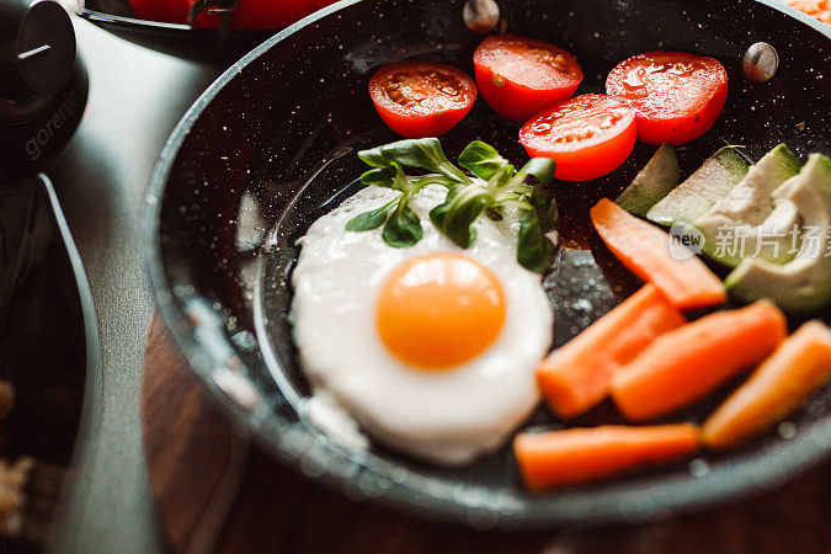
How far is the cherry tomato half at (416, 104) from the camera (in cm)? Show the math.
Endpoints: (369, 93), (477, 93)
Actual size ~ 4.3 cm
Apparent size = 477 - 369 = 108 px
Focal length ~ 1330 px
Distance from the camera = focal length * actual size / apparent size = 1330 * 4.3 / 108 = 53.0 cm
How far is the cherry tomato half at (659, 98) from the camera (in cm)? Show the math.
Endpoints: (605, 91), (727, 91)
Actual size ~ 4.7 cm
Apparent size = 727 - 605 = 122 px
Distance from the camera = focal length * actual size / apparent size = 1330 * 4.7 / 122 = 51.2 cm
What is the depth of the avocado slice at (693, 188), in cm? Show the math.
Endpoints: (660, 225), (742, 154)
Actual size ~ 4.0 cm
Apparent size = sqrt((742 - 660)**2 + (225 - 154)**2) = 108 px
Distance from the camera = focal length * actual size / apparent size = 1330 * 4.0 / 108 = 49.3 cm
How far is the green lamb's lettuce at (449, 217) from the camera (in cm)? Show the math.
Endpoints: (361, 179), (557, 216)
Actual size ~ 7.4 cm
Apparent size = sqrt((557 - 361)**2 + (216 - 179)**2) = 199 px
Distance from the camera = focal length * actual size / apparent size = 1330 * 7.4 / 199 = 49.5 cm
